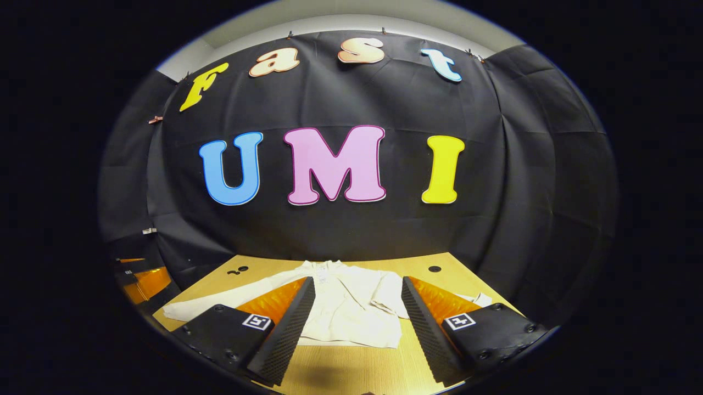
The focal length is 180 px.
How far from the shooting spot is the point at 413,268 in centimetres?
66.1

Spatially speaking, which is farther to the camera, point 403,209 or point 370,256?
point 370,256

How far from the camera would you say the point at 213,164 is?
0.529 metres

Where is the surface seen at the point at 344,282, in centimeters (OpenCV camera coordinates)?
(-3.1, 33.2, 58.3)

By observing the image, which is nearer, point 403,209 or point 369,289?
point 369,289

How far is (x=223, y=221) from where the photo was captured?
64.1cm

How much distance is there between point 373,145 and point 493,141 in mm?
644

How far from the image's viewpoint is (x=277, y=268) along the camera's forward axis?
0.664 m

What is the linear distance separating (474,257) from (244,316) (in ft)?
3.140

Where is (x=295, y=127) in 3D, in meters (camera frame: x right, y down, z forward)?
(-0.202, -0.304, 0.551)

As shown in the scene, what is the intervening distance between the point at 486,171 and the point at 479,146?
14.0cm

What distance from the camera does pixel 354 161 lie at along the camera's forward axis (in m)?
0.597

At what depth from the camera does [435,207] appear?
68.1 cm

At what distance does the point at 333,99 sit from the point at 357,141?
0.703 ft

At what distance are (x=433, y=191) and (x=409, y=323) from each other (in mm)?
554

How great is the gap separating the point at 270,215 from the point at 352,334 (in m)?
0.553

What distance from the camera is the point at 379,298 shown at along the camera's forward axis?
1.438ft

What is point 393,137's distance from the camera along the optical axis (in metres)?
0.601

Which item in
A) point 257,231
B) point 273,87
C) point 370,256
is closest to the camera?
point 273,87

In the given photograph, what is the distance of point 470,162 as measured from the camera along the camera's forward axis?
0.638 meters

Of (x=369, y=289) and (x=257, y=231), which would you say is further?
(x=257, y=231)

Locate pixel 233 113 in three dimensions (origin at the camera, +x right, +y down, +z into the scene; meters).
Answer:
(-0.485, -0.410, 0.505)

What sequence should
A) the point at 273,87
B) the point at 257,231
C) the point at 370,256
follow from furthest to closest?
the point at 370,256, the point at 257,231, the point at 273,87
